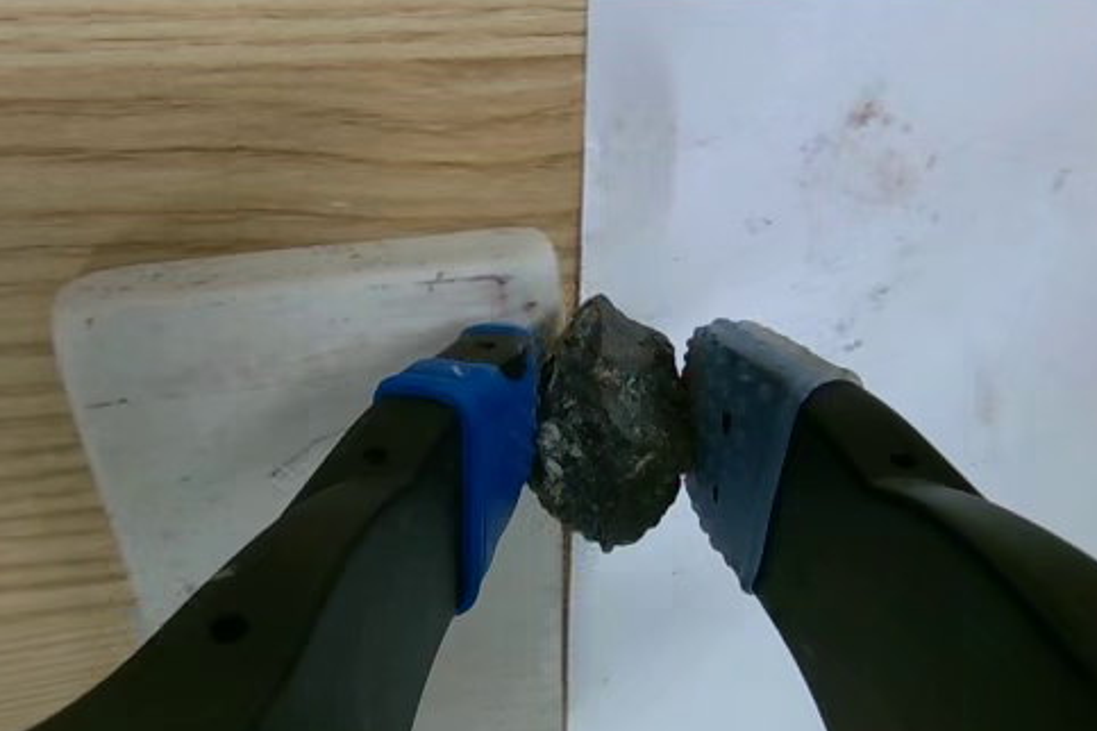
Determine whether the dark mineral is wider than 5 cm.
No
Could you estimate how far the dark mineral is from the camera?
About 12.9 cm
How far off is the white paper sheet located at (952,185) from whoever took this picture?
About 13.4 cm
